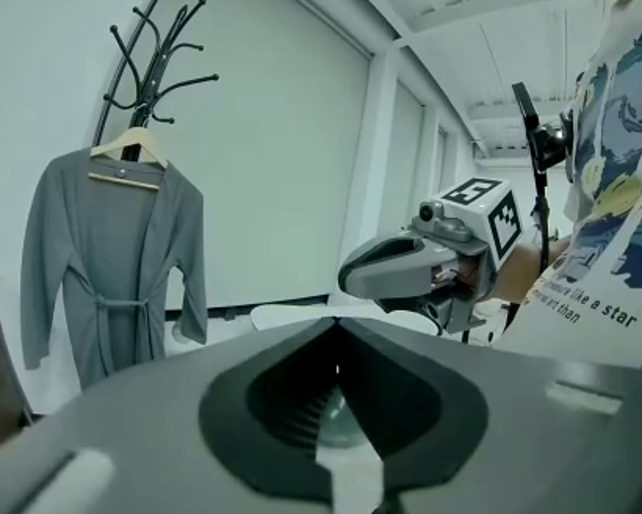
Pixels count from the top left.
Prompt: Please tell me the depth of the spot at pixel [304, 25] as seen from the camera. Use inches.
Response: The spot at pixel [304, 25] sits about 40.5 in away.

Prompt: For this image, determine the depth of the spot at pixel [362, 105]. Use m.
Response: About 1.506 m.

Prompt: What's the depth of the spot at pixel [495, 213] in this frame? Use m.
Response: Its depth is about 0.177 m.

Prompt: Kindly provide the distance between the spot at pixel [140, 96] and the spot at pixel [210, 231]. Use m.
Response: Estimated: 0.699 m.

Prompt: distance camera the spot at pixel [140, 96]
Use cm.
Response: 48.7 cm, roughly.

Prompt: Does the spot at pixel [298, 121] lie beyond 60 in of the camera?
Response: No

